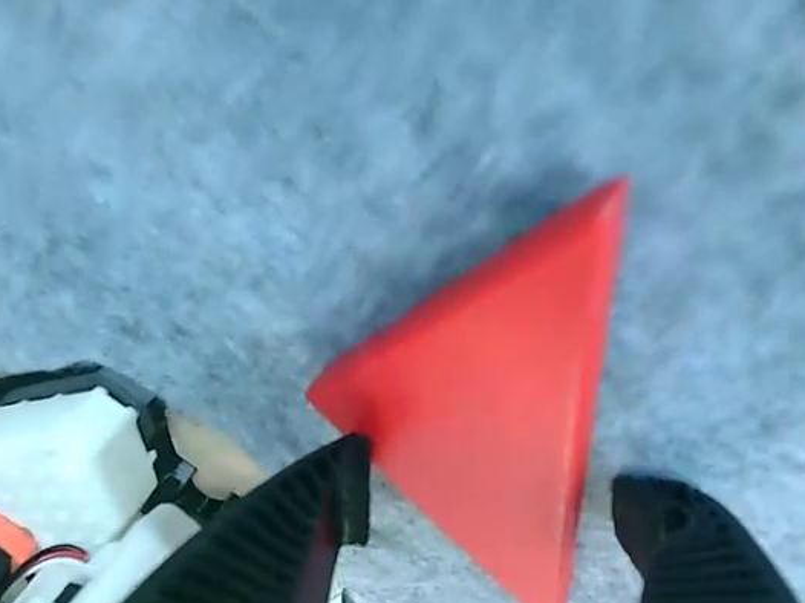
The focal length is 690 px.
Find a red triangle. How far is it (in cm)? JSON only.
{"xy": [473, 395], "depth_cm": 10.7}
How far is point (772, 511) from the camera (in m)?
0.105
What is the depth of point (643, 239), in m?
0.085
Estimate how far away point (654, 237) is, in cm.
8.4
